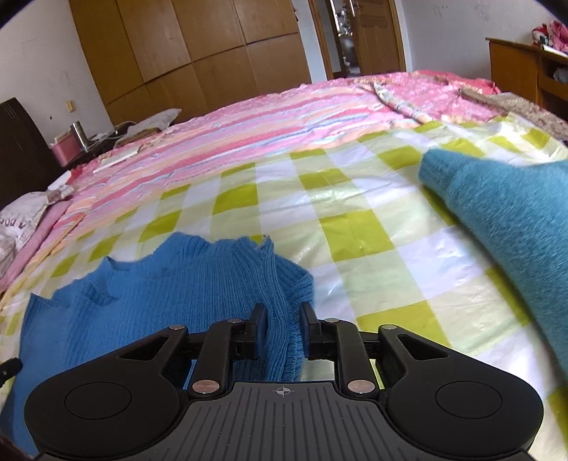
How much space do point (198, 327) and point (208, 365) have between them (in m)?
0.091

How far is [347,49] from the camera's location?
335.2cm

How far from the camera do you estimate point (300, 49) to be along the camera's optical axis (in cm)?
165.5

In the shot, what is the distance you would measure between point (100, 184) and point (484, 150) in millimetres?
986

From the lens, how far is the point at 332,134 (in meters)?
0.446

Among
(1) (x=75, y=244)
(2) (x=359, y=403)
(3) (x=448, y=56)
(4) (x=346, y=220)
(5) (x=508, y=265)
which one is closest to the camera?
(2) (x=359, y=403)

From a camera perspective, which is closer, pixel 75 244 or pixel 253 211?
pixel 253 211

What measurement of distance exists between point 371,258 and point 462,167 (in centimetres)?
11.3

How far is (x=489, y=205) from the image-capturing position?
149 mm

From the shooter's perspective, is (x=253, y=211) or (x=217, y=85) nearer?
(x=253, y=211)

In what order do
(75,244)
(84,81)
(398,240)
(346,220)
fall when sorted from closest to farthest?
(398,240)
(346,220)
(75,244)
(84,81)

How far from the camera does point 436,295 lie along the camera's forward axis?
0.168m

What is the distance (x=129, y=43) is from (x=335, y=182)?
2237 millimetres

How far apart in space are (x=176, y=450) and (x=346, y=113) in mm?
605

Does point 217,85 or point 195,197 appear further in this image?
point 217,85

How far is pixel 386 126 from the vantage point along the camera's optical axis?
1.370ft

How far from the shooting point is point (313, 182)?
31.8 cm

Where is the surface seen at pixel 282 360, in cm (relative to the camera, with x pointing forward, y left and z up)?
(12.8, 0.1, -6.0)

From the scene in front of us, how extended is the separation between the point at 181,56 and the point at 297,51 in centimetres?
90.1

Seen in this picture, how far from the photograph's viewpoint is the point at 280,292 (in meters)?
0.161

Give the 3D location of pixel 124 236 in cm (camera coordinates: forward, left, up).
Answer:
(34.8, 24.1, 1.2)

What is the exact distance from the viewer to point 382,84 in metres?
0.744

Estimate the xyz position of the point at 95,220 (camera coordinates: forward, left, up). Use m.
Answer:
(0.470, 0.410, 0.052)
